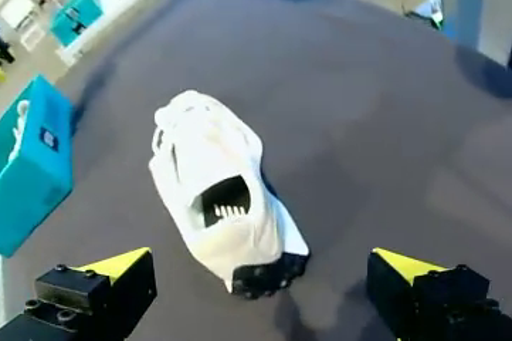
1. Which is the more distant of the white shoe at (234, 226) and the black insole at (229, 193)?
black insole
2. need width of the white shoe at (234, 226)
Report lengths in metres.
0.091
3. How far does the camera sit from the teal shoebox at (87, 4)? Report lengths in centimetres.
125.8
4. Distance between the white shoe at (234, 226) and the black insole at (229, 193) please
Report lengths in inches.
3.4
